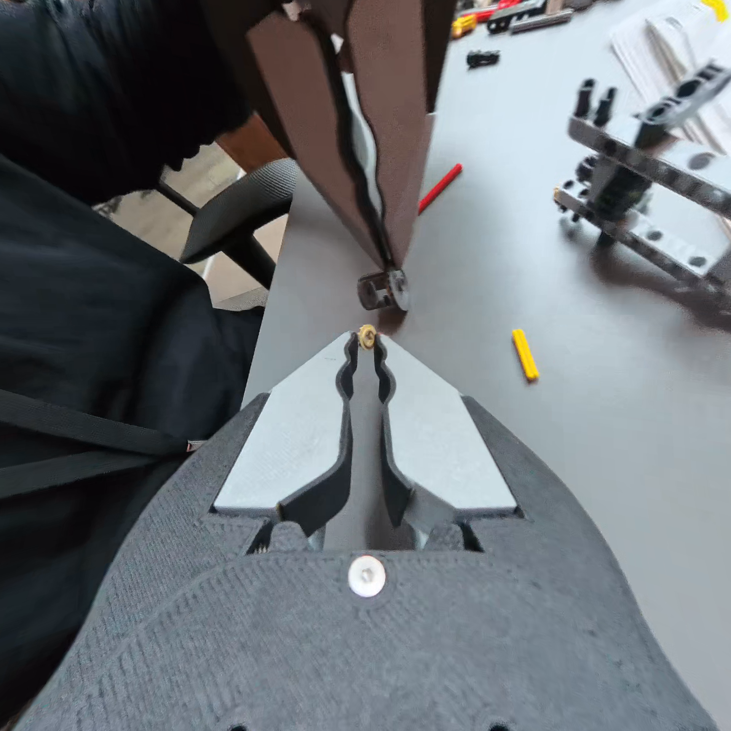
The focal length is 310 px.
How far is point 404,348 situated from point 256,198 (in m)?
0.307

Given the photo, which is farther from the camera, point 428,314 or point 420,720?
point 428,314

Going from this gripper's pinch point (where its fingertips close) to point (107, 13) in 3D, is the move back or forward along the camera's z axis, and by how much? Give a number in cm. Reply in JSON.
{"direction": "forward", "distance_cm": 6.7}

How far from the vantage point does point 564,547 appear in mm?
58

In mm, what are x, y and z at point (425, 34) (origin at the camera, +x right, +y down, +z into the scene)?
(19, -108, 100)

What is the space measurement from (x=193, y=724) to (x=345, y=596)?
0.022 m

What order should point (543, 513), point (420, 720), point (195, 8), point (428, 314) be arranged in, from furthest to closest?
point (195, 8) → point (428, 314) → point (543, 513) → point (420, 720)

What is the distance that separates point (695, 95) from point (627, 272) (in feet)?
0.190

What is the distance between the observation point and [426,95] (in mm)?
109

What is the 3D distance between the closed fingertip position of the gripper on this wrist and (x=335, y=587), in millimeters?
115

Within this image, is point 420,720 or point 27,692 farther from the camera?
point 27,692

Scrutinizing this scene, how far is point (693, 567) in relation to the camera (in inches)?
3.51

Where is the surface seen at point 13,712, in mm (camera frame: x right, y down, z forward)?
(-209, 206, 182)

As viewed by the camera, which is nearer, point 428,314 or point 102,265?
point 428,314

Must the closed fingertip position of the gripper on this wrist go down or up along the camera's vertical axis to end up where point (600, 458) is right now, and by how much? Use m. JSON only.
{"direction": "down", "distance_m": 0.047}

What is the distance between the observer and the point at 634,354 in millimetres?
114

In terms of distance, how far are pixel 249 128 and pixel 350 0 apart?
0.879 meters

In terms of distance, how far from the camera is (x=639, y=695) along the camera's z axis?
3.9 centimetres

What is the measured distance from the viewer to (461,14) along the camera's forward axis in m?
0.242

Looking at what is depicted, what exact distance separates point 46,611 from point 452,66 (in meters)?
0.446

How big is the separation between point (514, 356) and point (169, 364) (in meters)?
0.251

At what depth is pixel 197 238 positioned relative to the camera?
1.386 ft

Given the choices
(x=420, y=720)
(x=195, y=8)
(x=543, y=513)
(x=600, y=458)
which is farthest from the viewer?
(x=195, y=8)

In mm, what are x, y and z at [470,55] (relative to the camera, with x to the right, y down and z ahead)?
(72, -215, 213)

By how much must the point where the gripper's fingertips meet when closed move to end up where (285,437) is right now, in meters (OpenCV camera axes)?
(-0.021, 0.033, -0.072)

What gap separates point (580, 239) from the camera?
0.139m

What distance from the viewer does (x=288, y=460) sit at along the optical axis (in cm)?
7.4
